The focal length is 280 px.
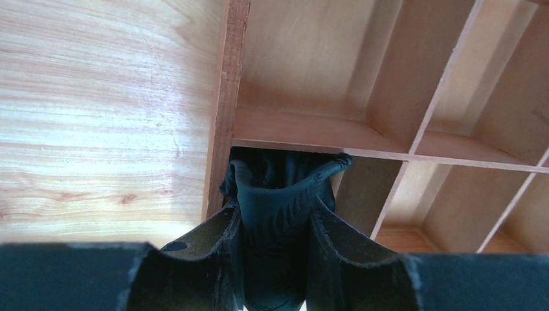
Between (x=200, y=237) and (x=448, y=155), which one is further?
(x=448, y=155)

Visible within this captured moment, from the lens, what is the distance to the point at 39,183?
0.147 m

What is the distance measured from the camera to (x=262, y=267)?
4.07 inches

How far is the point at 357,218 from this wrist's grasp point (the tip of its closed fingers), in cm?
6.2

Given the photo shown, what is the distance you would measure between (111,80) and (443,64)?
0.497ft

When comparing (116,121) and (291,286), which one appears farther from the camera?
(116,121)

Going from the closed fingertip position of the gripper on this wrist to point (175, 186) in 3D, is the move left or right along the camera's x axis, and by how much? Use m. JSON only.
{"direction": "left", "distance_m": 0.060}

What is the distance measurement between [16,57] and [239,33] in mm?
105

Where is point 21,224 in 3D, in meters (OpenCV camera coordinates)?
(-0.146, 0.037, 0.156)

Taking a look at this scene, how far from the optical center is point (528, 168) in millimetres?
151

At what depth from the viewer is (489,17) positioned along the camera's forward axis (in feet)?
0.503

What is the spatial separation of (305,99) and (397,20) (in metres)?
0.062

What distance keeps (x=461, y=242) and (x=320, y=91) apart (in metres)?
0.147

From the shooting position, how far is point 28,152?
0.139 meters

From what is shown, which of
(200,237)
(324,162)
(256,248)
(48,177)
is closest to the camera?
(200,237)

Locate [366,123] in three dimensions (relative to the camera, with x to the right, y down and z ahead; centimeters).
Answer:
(5.2, -2.1, 16.7)

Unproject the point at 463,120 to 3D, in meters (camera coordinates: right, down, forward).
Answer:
(0.122, -0.025, 0.184)

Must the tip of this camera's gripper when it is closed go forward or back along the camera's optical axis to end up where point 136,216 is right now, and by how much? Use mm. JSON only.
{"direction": "forward", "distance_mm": 19}

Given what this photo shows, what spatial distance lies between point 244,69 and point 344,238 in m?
0.098

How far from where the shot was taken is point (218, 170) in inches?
4.74

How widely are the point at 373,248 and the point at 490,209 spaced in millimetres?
151

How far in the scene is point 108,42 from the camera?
0.410 feet

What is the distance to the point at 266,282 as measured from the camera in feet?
0.344

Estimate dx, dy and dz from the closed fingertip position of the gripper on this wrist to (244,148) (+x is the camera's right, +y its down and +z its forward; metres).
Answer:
(-0.014, -0.022, -0.026)

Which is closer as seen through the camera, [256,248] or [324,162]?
[256,248]

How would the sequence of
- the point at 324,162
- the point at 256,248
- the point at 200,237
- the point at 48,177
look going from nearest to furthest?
the point at 200,237
the point at 256,248
the point at 324,162
the point at 48,177

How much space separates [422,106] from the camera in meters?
0.130
